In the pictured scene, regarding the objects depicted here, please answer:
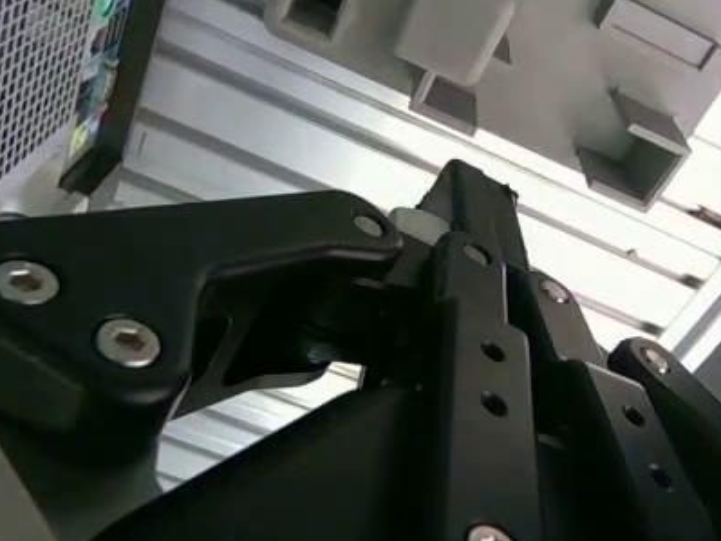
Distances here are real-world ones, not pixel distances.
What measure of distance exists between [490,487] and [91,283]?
0.158 ft

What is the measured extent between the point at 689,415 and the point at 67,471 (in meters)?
0.087

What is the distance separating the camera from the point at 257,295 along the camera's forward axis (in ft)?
0.331

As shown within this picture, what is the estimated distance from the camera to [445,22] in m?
0.196

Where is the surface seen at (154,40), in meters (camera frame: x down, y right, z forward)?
(-0.108, -0.096, 0.340)

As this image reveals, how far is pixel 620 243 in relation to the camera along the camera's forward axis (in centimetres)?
39.6

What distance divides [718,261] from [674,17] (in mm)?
150

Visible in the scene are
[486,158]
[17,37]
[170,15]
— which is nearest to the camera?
[17,37]

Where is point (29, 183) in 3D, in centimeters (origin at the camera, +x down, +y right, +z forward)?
(-3.7, -14.0, 31.4)

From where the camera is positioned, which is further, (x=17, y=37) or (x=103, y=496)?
(x=17, y=37)

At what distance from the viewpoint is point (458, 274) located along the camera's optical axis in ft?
0.373

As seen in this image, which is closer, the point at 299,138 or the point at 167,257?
the point at 167,257

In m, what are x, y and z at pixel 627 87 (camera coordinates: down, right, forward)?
(-0.089, 0.130, 0.336)

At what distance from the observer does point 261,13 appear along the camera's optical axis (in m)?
0.345

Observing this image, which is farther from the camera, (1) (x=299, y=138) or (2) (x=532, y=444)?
(1) (x=299, y=138)

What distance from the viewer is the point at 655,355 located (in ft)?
0.396

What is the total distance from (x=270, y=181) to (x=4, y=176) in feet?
0.474

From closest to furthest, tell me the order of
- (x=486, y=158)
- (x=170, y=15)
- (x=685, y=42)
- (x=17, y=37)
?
(x=17, y=37) < (x=685, y=42) < (x=170, y=15) < (x=486, y=158)

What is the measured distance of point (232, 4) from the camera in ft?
1.129

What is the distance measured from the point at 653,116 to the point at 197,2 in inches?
8.88

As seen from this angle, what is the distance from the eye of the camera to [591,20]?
31.9 centimetres

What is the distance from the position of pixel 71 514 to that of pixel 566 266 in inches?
14.47

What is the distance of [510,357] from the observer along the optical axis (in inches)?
3.80
